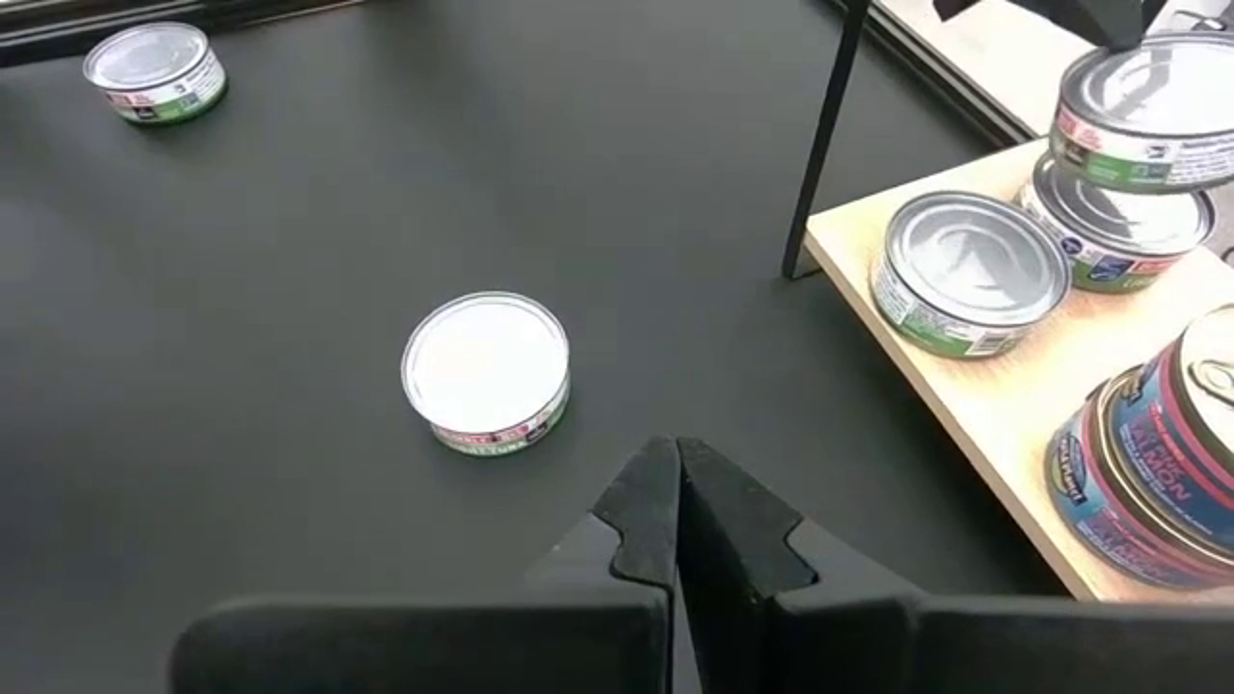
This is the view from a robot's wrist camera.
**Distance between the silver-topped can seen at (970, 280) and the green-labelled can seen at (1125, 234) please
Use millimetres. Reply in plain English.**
~90 mm

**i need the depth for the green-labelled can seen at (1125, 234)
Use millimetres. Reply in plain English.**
310 mm, roughly.

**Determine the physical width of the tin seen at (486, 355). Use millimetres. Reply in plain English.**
About 84 mm, judging by the image.

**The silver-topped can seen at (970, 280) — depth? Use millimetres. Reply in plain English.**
The depth is 297 mm.

